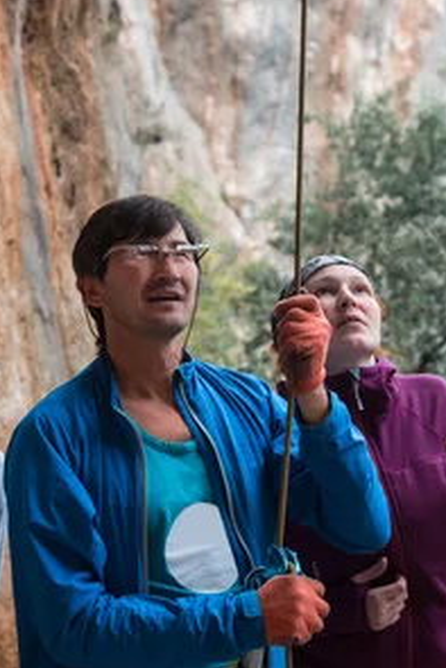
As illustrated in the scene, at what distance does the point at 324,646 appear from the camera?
10.1 ft

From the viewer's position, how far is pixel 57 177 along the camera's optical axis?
8.31 meters

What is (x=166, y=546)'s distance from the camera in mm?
2561

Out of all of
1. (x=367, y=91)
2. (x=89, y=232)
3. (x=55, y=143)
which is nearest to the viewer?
(x=89, y=232)

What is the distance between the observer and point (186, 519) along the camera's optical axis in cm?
259

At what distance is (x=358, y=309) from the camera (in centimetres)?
322

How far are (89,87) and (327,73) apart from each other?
22.7 meters

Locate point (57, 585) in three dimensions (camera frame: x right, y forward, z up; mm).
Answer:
(-279, 2443, -425)

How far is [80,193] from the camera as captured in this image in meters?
8.68

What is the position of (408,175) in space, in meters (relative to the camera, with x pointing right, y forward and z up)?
(2.20, 17.35, 1.89)

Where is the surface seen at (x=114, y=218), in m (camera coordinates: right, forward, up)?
(-0.21, 2.78, 0.22)

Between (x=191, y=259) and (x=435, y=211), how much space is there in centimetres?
1406

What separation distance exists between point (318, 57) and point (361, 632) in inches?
1115

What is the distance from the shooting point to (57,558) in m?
2.49

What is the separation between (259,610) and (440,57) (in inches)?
1311

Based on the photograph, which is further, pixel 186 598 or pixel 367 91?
pixel 367 91

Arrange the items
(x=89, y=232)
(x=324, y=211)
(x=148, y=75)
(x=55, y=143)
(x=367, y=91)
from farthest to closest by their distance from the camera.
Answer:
(x=367, y=91) → (x=148, y=75) → (x=324, y=211) → (x=55, y=143) → (x=89, y=232)

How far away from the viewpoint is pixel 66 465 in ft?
8.35

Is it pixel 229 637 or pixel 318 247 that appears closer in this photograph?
pixel 229 637

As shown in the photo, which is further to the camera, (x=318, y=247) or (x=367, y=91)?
(x=367, y=91)

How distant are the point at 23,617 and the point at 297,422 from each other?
62cm

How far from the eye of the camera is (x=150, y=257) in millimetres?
2720

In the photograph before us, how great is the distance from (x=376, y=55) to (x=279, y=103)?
404cm
